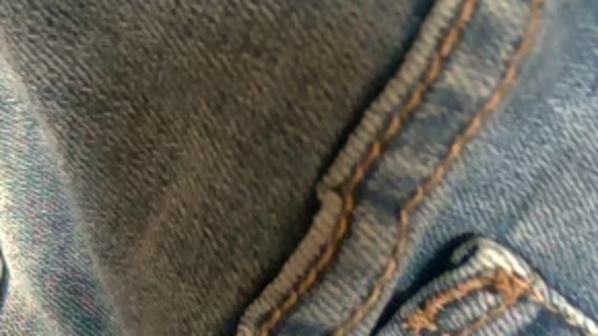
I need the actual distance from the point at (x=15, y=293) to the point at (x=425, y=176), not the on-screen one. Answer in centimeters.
7.9
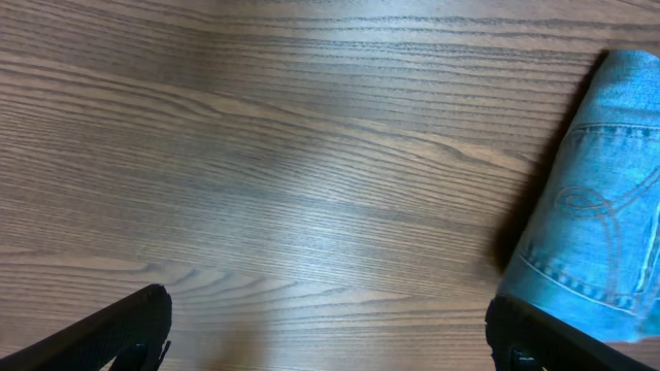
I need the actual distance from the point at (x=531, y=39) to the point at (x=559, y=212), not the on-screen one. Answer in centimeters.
13.7
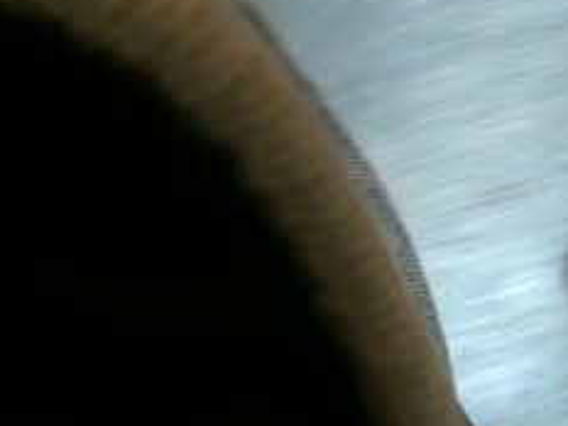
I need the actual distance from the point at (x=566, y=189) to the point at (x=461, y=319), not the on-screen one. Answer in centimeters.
5.9
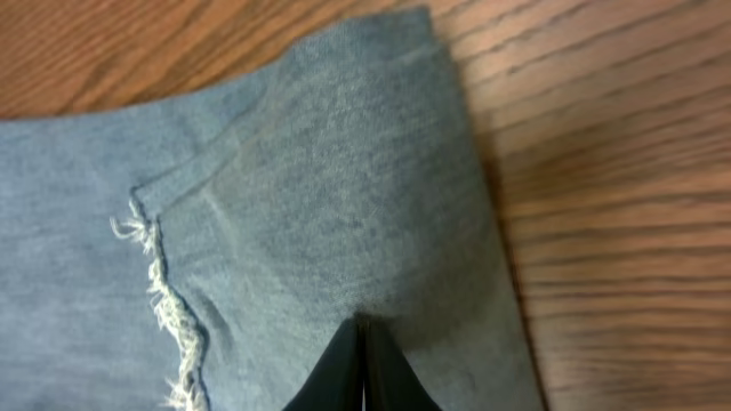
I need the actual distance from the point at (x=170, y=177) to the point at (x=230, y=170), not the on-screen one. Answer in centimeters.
4.4
